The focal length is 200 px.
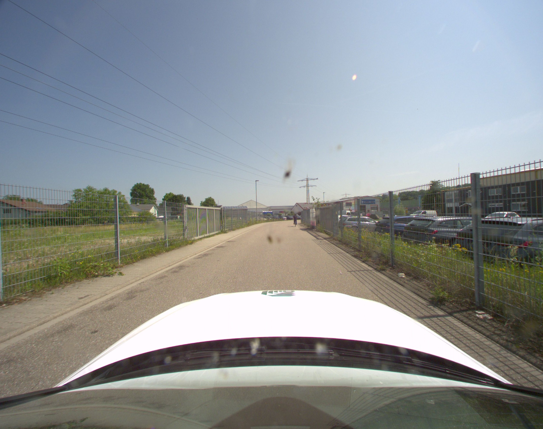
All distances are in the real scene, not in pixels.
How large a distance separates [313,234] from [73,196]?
40352 millimetres

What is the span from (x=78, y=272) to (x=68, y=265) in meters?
0.31

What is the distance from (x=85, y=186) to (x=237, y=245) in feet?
129

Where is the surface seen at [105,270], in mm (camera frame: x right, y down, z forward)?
(-4289, 1432, 5124)

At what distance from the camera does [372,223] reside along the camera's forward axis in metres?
6.86

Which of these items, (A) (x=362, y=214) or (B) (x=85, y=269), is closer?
(B) (x=85, y=269)

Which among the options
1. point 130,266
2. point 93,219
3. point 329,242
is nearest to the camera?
point 130,266

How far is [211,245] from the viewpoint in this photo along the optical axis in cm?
978

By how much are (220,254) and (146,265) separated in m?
2.46

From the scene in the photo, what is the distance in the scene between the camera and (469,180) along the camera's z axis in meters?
3.19

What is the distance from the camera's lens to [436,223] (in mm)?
3999

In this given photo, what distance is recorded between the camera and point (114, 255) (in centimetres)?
609

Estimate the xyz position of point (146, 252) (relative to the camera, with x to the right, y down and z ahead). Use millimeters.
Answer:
(-4594, 1370, 7223)

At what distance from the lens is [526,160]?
2503 mm

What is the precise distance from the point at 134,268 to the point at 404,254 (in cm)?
729

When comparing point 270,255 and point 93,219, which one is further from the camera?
point 93,219

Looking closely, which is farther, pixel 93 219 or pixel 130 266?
pixel 93 219

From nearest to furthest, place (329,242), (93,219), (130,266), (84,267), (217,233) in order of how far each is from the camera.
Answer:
(84,267), (130,266), (329,242), (217,233), (93,219)

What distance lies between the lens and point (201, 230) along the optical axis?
1290 centimetres

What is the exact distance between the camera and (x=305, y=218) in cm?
2930

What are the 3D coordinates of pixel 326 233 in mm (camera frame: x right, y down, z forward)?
(3813, 1493, 15134)

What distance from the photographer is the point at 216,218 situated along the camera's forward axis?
15.9m

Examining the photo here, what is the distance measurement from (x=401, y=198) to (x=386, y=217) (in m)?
0.91
